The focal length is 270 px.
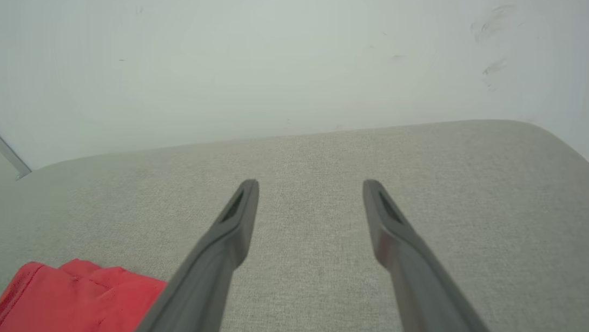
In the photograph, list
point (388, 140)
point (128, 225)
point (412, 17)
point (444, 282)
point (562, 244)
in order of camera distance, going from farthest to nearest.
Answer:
point (412, 17) > point (388, 140) > point (128, 225) > point (562, 244) > point (444, 282)

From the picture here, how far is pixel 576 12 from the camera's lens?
1.509 feet

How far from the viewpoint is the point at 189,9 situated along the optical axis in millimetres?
572

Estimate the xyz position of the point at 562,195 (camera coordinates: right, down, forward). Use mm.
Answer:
(304, 33, 272)

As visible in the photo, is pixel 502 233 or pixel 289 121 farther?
pixel 289 121

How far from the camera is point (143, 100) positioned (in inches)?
28.34

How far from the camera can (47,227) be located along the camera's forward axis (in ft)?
1.304

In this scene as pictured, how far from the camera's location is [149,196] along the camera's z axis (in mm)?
409

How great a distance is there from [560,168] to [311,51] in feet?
1.590

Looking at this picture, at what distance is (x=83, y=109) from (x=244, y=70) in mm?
509

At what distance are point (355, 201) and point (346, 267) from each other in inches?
3.53

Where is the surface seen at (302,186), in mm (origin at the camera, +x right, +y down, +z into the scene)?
(11, 27, 356)

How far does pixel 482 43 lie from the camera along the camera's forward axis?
0.522m

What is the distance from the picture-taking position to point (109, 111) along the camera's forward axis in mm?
759

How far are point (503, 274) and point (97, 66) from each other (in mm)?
898

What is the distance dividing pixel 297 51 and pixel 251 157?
11.35 inches

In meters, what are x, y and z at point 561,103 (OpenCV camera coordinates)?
(0.616, -0.145, 0.557)

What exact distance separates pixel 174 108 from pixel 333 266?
64.1 cm

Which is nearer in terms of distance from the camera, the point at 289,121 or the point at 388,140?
the point at 388,140

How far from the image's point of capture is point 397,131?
0.442 meters

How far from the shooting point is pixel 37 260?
1.120ft

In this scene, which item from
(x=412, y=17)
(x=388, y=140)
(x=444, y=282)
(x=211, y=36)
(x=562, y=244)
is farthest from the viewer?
(x=211, y=36)

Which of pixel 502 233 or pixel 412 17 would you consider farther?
pixel 412 17
